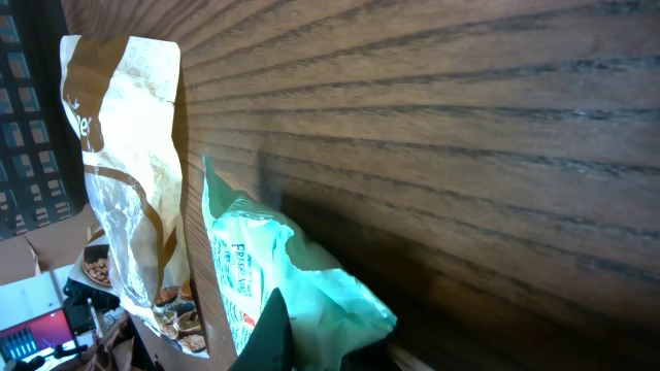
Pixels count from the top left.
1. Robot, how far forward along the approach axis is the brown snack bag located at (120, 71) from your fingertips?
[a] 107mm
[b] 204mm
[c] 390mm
a
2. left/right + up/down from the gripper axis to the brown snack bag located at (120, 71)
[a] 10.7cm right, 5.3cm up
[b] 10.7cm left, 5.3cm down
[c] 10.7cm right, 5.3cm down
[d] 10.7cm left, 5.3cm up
d
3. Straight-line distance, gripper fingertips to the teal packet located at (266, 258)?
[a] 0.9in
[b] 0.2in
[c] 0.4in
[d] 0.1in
a
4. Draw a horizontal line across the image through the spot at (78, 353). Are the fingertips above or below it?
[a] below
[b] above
b
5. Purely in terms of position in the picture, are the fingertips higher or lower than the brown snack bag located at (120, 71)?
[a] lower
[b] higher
a
